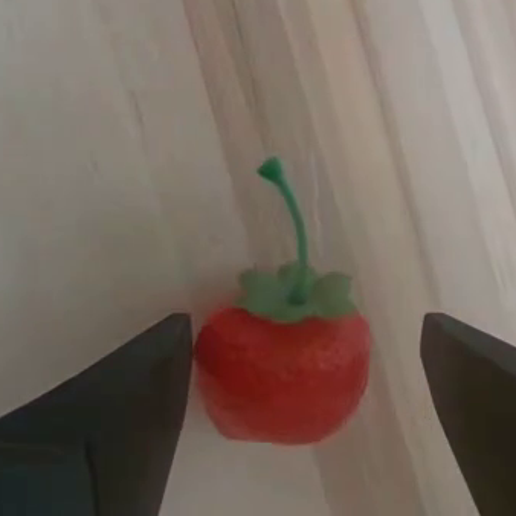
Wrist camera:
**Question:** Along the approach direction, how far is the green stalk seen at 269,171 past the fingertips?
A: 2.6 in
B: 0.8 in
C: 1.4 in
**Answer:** C

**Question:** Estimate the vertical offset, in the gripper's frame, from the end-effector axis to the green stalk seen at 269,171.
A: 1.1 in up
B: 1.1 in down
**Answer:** A

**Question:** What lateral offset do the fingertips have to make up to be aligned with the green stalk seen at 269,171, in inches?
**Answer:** 0.4 in to the left

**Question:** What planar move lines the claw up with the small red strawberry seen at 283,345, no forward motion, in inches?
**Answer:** 0.3 in to the left, 0.2 in down

